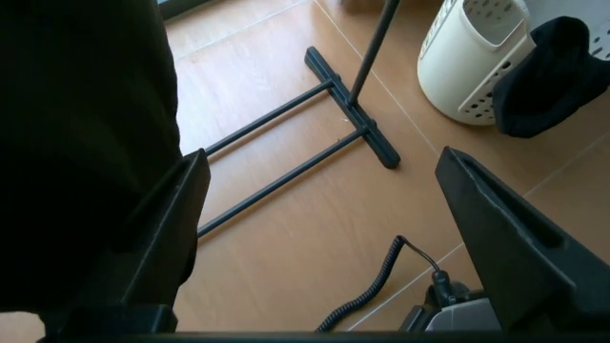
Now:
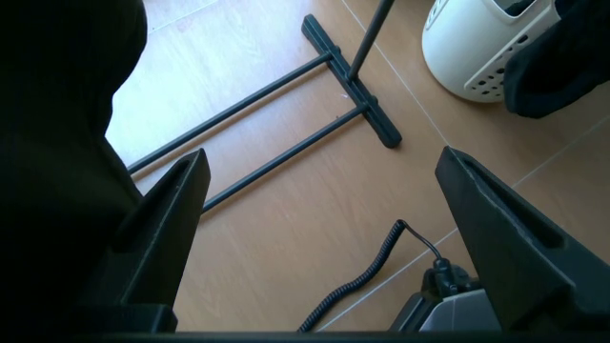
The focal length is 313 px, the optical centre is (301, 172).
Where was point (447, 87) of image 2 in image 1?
[442, 111]
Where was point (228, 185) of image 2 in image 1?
[234, 203]
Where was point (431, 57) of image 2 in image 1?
[426, 84]
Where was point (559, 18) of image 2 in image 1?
[535, 45]
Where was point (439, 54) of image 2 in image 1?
[433, 81]
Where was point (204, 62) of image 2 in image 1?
[214, 90]
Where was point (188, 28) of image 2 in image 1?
[200, 60]
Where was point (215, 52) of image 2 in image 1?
[225, 82]
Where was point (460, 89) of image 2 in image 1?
[455, 112]
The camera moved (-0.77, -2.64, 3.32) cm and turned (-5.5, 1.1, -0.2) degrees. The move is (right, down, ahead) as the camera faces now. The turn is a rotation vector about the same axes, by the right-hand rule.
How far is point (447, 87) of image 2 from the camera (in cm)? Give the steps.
Same point in image 1: (442, 111)
Lens distortion: small
Corrected for the turn = (442, 111) rotated by (5.5, -1.1, 0.2) degrees = (438, 80)
Disparity in x = 438 − 447 = -9 px, too small to triangulate
Depth by eye ≈ 80.3 cm
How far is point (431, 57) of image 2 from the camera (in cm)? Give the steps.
Same point in image 1: (426, 84)
Lens distortion: small
Corrected for the turn = (426, 84) rotated by (5.5, -1.1, 0.2) degrees = (423, 52)
Disparity in x = 423 − 431 = -8 px, too small to triangulate
Depth by eye ≈ 78.7 cm
